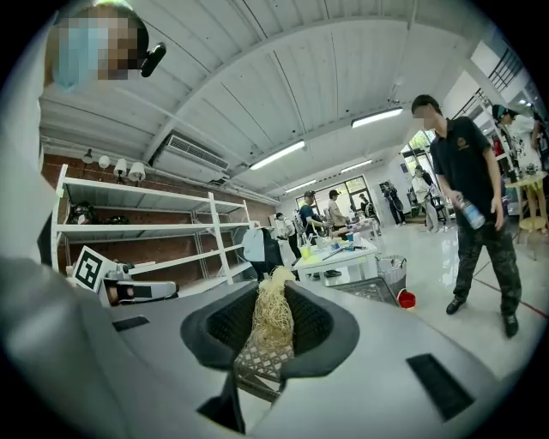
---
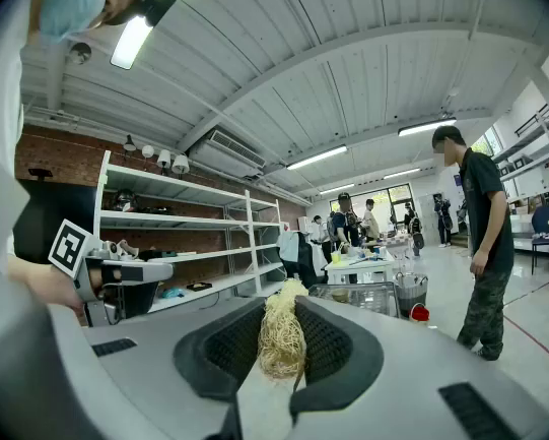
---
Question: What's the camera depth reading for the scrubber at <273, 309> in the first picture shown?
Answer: around 9 cm

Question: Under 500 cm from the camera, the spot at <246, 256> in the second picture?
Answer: yes

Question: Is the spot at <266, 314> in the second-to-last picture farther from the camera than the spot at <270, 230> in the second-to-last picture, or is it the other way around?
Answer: the spot at <270, 230> in the second-to-last picture

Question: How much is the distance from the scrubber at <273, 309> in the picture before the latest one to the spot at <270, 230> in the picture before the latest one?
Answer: around 137 cm

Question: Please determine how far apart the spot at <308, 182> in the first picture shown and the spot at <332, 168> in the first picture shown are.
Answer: around 102 cm

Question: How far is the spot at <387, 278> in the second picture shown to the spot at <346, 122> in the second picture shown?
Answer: around 256 cm

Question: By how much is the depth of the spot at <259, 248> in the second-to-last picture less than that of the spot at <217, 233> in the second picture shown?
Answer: 132 cm

